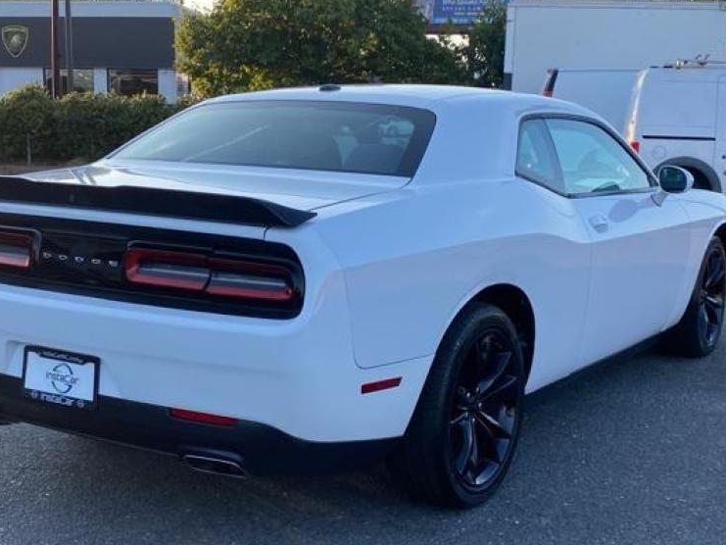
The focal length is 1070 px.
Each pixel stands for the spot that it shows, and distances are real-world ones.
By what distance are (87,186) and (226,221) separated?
629 millimetres

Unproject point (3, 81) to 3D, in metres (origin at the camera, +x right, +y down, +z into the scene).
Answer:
(-14.17, -7.49, 42.53)

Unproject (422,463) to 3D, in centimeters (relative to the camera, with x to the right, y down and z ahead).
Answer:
(21, 68, 380)

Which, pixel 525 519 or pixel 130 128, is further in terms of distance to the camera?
pixel 130 128

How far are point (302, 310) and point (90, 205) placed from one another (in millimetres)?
891

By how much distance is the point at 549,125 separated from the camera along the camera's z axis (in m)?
4.98

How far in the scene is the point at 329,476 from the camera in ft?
14.2

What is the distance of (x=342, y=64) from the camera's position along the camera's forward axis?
2813cm

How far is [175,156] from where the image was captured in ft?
15.6

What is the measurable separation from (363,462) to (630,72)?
14.1 metres

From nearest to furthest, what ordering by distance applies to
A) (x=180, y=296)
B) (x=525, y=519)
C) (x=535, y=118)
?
(x=180, y=296)
(x=525, y=519)
(x=535, y=118)

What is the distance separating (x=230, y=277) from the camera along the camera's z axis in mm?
3345

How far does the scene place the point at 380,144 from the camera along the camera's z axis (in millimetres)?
4381

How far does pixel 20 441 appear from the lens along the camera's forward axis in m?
4.74

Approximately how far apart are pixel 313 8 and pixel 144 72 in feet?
52.4

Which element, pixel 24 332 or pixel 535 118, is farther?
pixel 535 118

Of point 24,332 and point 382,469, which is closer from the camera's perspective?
point 24,332

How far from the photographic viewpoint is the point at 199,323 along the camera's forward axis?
10.8 feet

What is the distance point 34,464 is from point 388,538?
5.31ft

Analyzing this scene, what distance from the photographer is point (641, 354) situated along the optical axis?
6466 mm

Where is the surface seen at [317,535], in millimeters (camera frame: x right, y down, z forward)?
(-162, 942, 3799)

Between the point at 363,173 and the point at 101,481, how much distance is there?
5.30 ft

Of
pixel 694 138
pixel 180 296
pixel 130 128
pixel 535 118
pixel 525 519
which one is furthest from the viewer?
pixel 130 128
